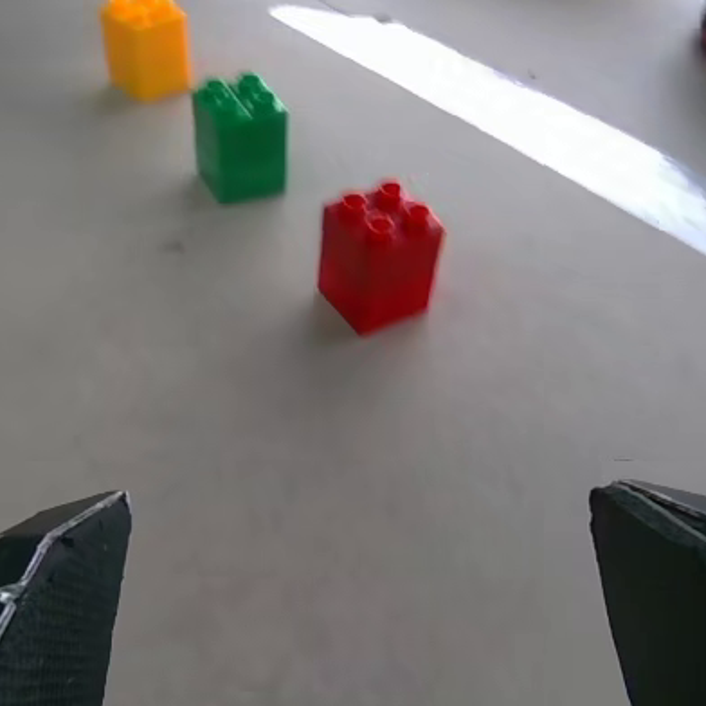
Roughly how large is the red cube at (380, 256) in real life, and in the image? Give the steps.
Actual size: about 5.1 cm
Edges: (375, 329), (386, 180)
Size in the image = sqrt((386 - 375)^2 + (329 - 180)^2) = 149 px
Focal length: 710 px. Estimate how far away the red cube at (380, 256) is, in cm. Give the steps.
Depth = focal length * actual size / size in the image = 710 * 5.1 / 149 = 24.3 cm
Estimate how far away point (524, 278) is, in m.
0.270
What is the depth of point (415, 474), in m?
0.209
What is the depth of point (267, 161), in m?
0.292
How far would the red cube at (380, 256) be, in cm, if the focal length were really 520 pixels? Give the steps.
Depth = focal length * actual size / size in the image = 520 * 5.1 / 149 = 17.8 cm
